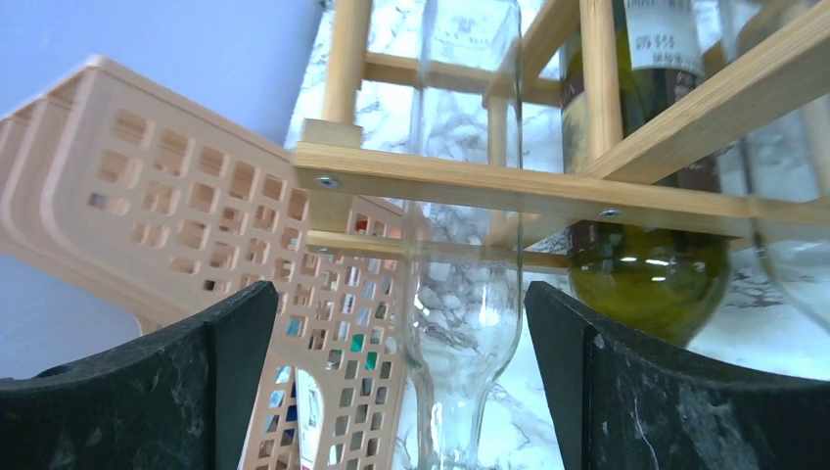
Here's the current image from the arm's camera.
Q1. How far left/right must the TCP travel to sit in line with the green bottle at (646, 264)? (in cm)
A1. Right 11.0 cm

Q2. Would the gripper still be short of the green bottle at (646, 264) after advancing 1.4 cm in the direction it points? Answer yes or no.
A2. Yes

